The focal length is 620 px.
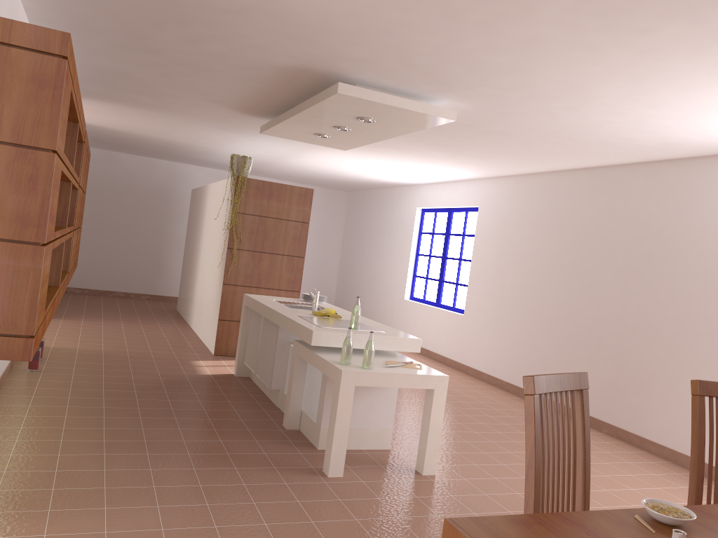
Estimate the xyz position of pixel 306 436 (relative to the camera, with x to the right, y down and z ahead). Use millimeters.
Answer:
(-376, 1193, 4416)

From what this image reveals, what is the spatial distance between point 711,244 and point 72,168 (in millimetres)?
4645

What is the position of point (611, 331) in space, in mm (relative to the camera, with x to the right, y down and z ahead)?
(2344, 584, 5782)

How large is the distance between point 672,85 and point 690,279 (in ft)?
7.19

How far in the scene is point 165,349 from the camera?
687 cm

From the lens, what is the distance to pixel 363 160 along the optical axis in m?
7.85

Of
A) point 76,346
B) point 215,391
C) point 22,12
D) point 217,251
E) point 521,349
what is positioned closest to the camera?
point 22,12

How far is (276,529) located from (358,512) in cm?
50

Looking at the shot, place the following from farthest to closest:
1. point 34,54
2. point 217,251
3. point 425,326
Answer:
point 425,326, point 217,251, point 34,54

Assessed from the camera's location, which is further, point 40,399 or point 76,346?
point 76,346

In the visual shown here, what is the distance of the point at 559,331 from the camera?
6.42 metres

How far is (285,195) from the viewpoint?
7.05m

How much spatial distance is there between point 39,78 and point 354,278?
31.2 ft

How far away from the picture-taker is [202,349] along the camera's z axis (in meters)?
7.16

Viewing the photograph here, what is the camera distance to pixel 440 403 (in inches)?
156

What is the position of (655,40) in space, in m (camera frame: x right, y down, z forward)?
(1.36, -1.05, 2.86)

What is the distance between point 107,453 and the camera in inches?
142

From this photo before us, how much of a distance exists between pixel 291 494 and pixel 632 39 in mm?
2854

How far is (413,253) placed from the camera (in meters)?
9.66

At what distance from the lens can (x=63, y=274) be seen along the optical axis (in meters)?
4.28

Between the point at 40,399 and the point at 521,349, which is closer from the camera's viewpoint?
the point at 40,399

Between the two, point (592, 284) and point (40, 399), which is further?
point (592, 284)

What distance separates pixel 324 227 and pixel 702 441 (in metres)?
10.3
